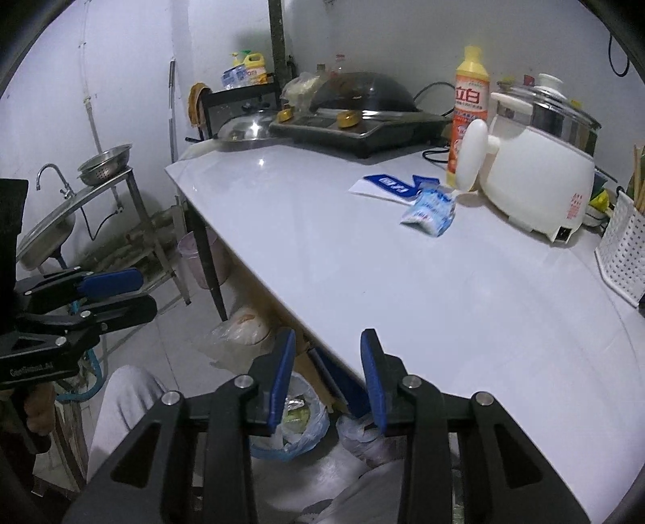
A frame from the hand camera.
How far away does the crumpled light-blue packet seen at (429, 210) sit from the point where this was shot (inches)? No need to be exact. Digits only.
10
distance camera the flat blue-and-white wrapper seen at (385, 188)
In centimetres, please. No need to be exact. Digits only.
33
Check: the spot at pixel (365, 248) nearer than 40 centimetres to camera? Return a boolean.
True
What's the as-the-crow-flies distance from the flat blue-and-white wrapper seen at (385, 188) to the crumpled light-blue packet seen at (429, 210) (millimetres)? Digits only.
101
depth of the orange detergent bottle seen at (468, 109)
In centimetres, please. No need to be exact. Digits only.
25
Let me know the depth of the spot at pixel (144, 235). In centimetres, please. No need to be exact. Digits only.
128
